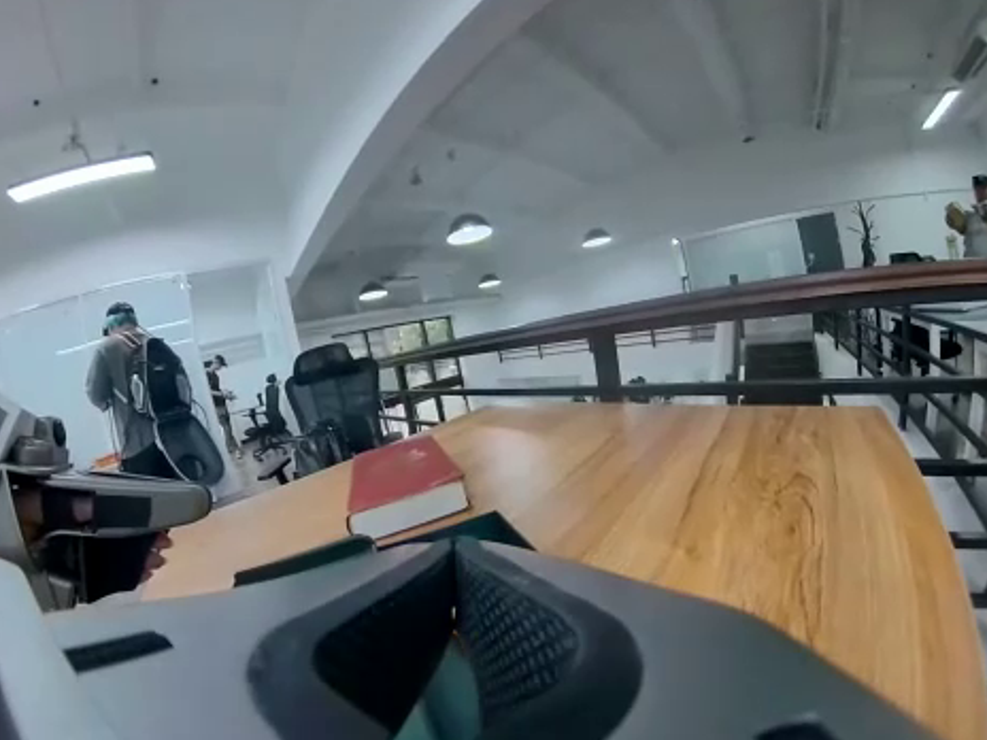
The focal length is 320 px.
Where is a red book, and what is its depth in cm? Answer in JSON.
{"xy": [407, 483], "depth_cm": 45.2}
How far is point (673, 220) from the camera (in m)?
4.108
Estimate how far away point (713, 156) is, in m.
3.313
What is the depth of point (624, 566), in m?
0.259
